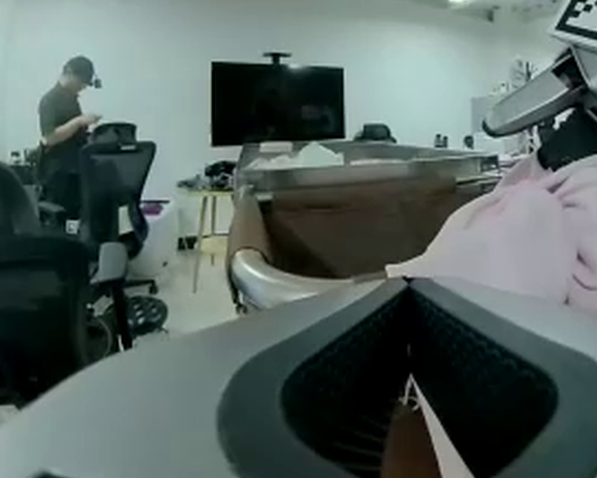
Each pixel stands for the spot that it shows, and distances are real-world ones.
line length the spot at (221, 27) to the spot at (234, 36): 0.16 meters
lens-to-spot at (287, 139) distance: 2.95 meters
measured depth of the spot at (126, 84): 2.85 meters
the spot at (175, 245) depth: 3.07 meters
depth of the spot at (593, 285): 0.15 meters
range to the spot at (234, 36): 2.92 meters
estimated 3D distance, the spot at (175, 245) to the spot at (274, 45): 2.10 meters
